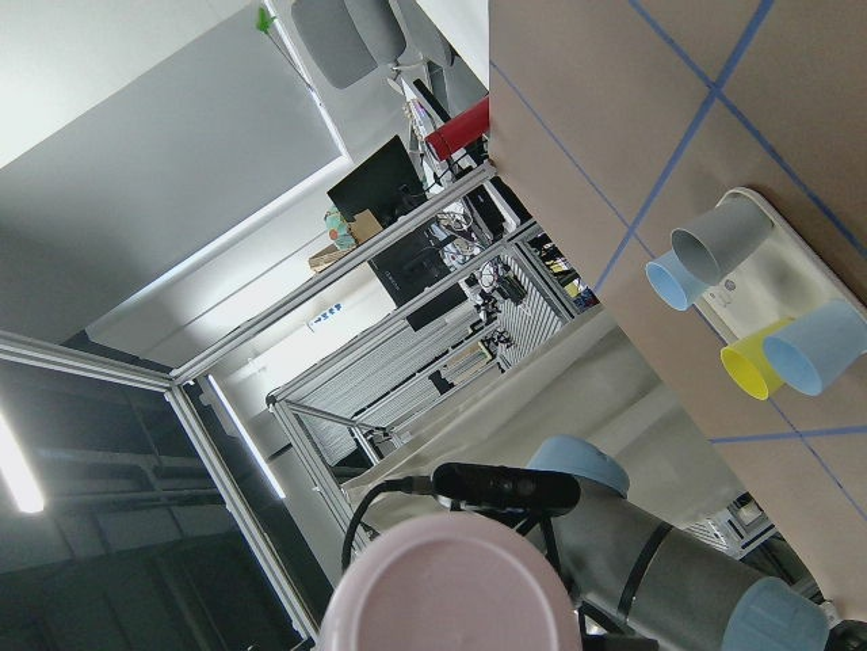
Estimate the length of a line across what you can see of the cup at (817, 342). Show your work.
True size: about 6.6 cm
Edge pixels: (797, 320), (843, 371)
Size in pixels = sqrt((843 - 797)^2 + (371 - 320)^2) = 69 px
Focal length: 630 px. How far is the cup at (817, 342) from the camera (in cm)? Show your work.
Distance = focal length * true size / size in pixels = 630 * 6.6 / 69 = 60.3 cm
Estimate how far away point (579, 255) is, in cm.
134.1
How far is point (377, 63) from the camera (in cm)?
309.4
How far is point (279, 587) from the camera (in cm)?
129.7
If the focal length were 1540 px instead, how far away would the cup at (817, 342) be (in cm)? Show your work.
Distance = focal length * true size / size in pixels = 1540 * 6.6 / 69 = 147.3 cm
